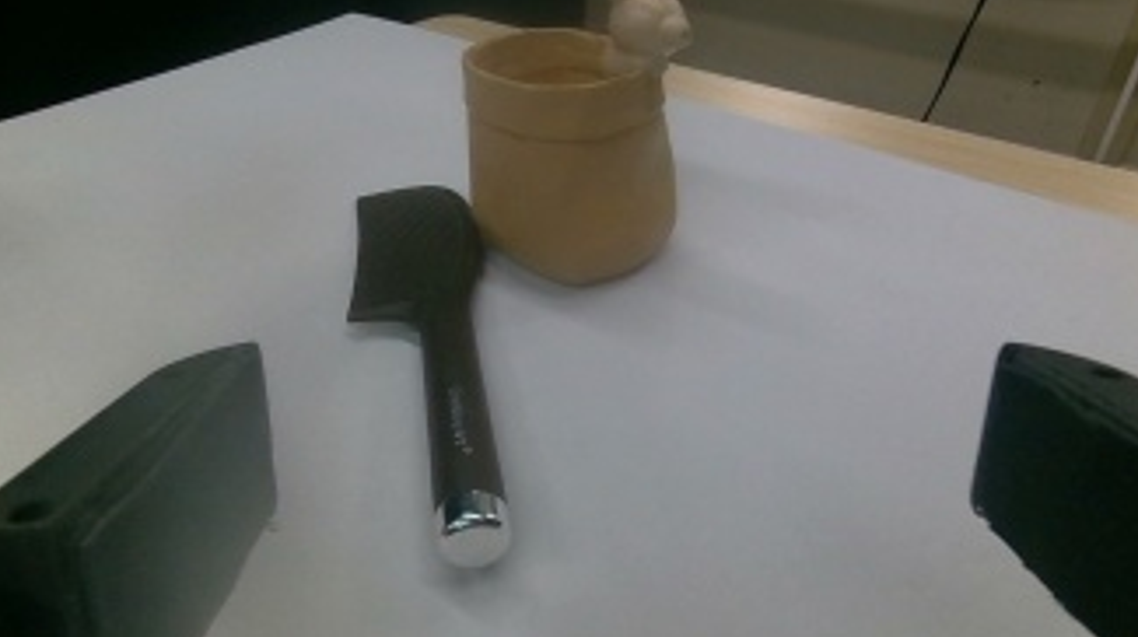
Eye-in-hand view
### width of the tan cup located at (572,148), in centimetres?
7.6 cm

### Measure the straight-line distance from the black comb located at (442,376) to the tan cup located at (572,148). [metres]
0.092 m

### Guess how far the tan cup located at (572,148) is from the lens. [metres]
0.264 m

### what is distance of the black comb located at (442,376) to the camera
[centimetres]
23.5 cm

